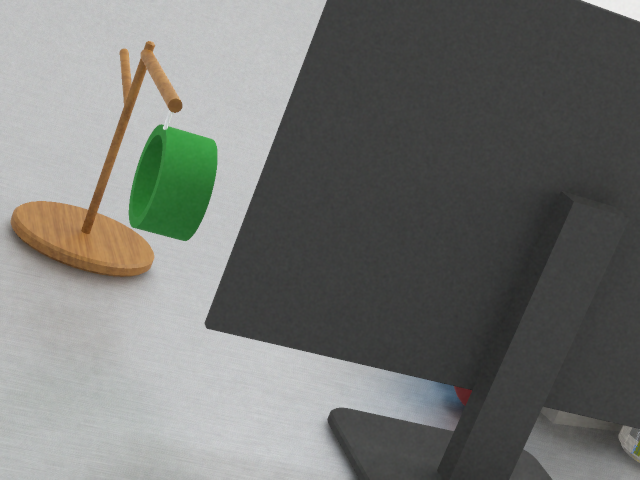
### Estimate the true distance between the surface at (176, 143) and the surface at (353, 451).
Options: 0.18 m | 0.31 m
0.31 m

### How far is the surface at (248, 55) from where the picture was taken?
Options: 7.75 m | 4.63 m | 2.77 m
2.77 m

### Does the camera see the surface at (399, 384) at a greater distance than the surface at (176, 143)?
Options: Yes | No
Yes

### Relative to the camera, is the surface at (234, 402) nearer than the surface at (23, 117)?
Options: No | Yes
Yes

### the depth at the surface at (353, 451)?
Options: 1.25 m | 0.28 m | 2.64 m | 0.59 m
1.25 m

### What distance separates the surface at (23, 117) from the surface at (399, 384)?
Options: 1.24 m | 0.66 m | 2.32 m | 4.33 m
0.66 m

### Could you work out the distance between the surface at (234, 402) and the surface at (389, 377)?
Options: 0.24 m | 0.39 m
0.24 m

